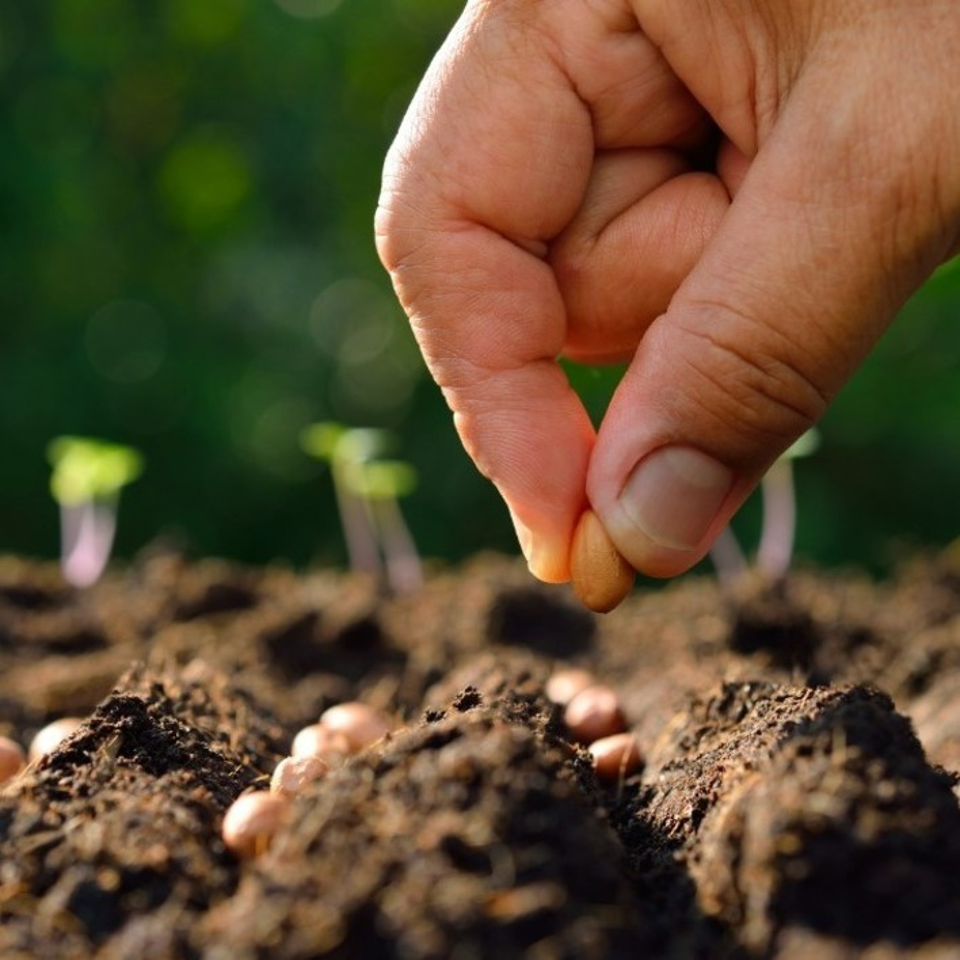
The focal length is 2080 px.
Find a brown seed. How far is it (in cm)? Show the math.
Position in the image: (598, 566)
Edges: (583, 511), (609, 610)
Size in the image = √((609 − 583)² + (610 − 511)²) = 102 px
True size ≈ 1.2 cm
Distance from the camera = focal length × true size / size in the image = 2080 × 1.2 / 102 = 24.5 cm
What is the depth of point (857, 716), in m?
0.201
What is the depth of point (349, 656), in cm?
33.9
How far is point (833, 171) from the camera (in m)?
0.214
